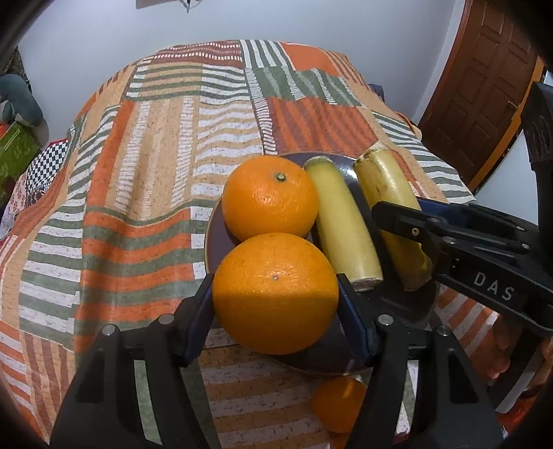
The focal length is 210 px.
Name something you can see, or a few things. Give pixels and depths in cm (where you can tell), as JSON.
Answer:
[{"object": "striped patchwork bedcover", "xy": [156, 165], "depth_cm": 19.9}, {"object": "big orange", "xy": [274, 293], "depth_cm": 8.3}, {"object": "small orange fruit", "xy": [338, 402]}, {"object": "dark plate", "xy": [211, 238], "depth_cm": 14.5}]

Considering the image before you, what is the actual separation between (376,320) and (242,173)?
0.11m

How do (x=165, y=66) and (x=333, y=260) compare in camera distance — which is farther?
(x=165, y=66)

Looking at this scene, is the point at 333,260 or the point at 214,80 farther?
the point at 214,80

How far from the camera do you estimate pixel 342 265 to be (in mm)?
129

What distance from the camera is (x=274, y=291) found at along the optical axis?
0.273ft

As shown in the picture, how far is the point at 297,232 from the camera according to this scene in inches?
5.19

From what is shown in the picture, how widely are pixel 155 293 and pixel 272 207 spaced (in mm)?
105

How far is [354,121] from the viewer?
11.50 inches

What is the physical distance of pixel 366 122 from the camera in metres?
0.30

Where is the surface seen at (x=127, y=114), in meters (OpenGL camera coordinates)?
(-0.196, 0.142, -0.198)

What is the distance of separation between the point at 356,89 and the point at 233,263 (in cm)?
45.2

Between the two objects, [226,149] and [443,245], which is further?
[226,149]

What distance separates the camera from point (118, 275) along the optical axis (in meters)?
0.13

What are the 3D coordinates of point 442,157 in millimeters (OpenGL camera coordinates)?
(1521, 608, -1459)

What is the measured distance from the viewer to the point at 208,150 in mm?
207

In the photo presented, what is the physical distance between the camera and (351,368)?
104mm

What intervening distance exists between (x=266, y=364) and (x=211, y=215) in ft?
0.37
